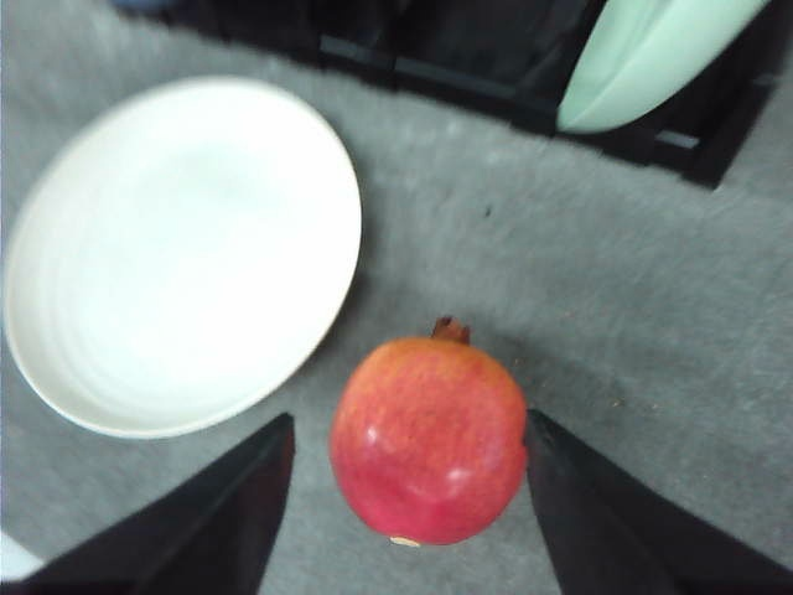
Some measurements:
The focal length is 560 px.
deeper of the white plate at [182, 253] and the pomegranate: The white plate
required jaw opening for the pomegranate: 74 millimeters
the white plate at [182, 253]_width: 199 millimeters
